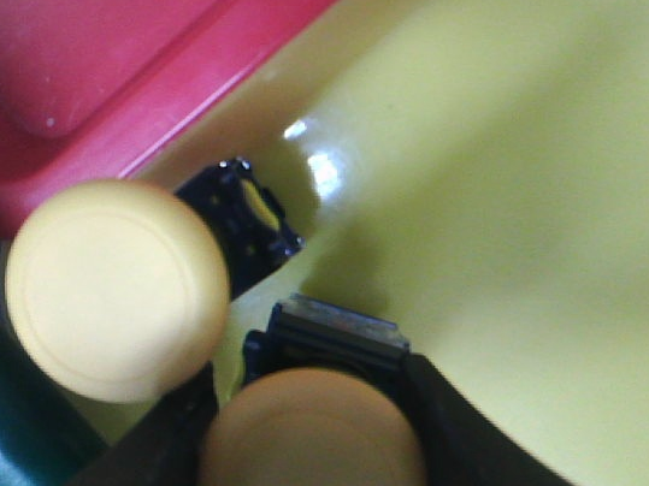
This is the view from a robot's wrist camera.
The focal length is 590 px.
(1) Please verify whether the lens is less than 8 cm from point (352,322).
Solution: No
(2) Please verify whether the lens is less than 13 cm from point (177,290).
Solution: Yes
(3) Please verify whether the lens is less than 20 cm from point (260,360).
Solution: Yes
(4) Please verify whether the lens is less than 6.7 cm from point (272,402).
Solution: No
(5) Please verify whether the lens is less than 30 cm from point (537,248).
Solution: Yes
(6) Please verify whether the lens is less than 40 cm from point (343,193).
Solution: Yes
